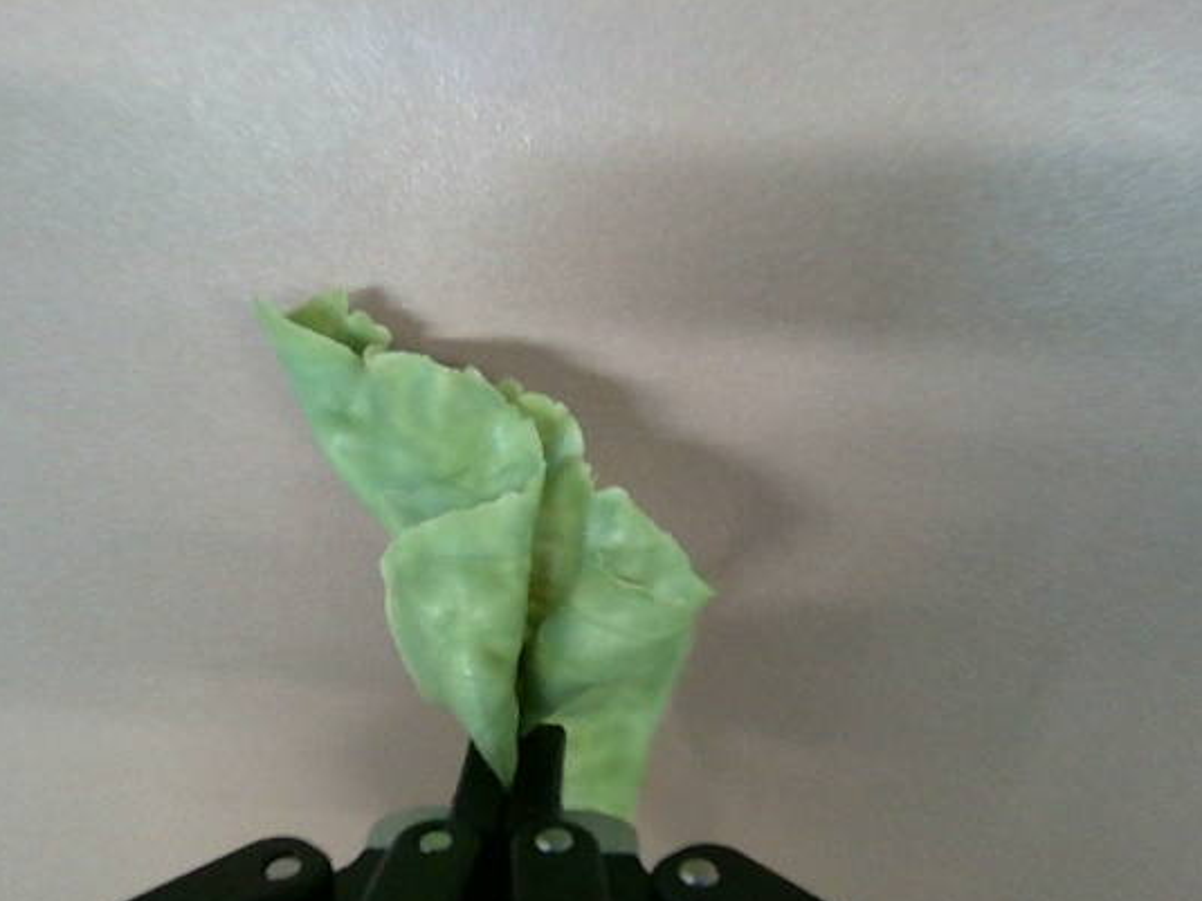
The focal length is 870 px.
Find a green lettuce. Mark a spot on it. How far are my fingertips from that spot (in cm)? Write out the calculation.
Where the fingertips would meet: pixel (516, 801), depth ≈ 16.4 cm
Green lettuce: pixel (542, 603), depth ≈ 15.3 cm
Forward = object depth − fingertip depth = 15.3 − 16.4 = -1.1 cm
Right of the fingertips ≈ 0.5 cm
Down from the fingertips ≈ -3.9 cm
Distance = √(forward² + right² + down²) = √((-1.1)² + 0.5² + (-3.9)²) = 4.1 cm
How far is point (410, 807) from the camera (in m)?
0.21
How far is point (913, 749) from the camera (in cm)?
19.4
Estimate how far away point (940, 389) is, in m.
0.17
